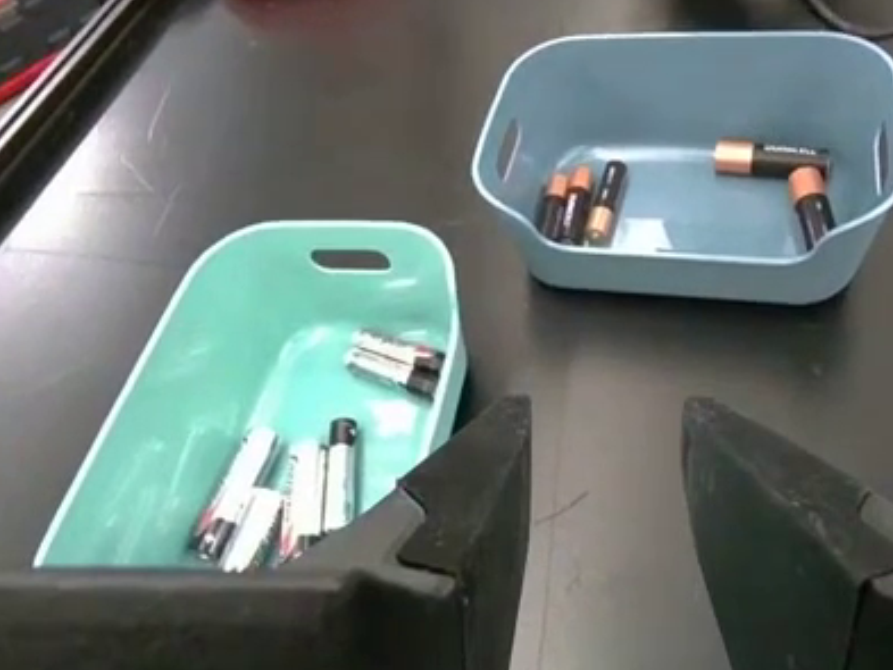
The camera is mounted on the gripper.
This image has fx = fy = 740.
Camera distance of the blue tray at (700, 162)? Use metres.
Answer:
0.341
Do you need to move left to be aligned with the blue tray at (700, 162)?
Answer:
No
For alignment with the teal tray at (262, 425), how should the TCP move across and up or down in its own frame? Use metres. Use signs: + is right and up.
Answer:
-0.123, -0.091
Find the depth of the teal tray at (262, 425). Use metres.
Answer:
0.297
